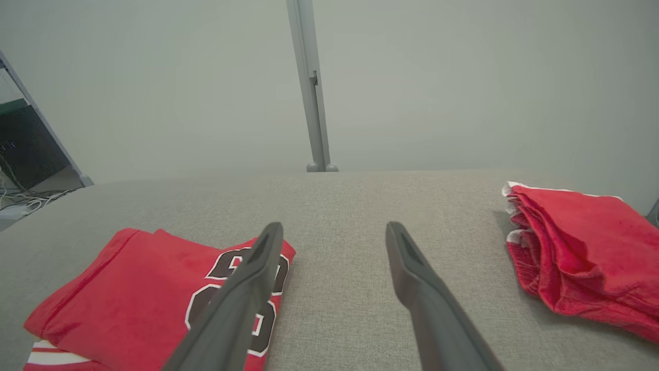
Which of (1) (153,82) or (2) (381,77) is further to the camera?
(1) (153,82)

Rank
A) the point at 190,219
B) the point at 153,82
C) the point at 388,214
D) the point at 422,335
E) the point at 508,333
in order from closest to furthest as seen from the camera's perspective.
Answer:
the point at 422,335
the point at 508,333
the point at 388,214
the point at 190,219
the point at 153,82

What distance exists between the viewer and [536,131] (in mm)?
639

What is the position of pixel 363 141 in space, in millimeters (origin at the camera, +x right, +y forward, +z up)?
(104, 743, 187)

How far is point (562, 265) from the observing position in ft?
0.63

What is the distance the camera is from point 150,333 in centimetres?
20.7

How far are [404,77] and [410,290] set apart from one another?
66.7 cm

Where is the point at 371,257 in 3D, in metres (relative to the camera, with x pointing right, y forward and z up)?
(0.048, 0.278, -0.057)

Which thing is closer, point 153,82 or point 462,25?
point 462,25

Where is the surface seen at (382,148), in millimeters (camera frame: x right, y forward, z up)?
(162, 743, 169)

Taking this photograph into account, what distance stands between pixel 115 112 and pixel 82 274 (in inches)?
33.63

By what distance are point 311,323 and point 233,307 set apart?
0.18 meters

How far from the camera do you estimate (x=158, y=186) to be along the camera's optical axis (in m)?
0.52

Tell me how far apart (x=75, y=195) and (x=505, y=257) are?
31.43 inches

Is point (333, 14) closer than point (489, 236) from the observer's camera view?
No

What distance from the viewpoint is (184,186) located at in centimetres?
49.7

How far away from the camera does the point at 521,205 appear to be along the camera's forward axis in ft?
0.84

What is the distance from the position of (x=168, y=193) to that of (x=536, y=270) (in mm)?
562

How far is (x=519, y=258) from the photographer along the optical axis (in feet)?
0.83

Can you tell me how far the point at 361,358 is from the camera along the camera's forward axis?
7.80 inches

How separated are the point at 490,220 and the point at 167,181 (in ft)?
1.95

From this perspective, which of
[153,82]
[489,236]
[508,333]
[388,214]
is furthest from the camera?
[153,82]

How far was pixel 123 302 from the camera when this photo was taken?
227 mm
